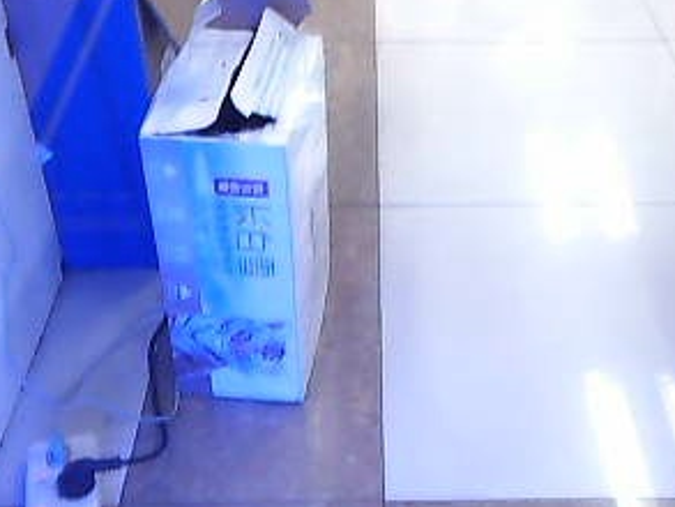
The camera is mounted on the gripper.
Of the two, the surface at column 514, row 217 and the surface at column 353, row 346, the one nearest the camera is the surface at column 353, row 346.
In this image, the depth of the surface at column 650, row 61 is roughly 2.14 m.
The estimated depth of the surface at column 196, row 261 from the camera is 1.22 m.
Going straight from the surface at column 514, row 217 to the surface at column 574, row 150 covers 0.25 m.
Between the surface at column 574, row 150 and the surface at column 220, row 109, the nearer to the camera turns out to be the surface at column 220, row 109.
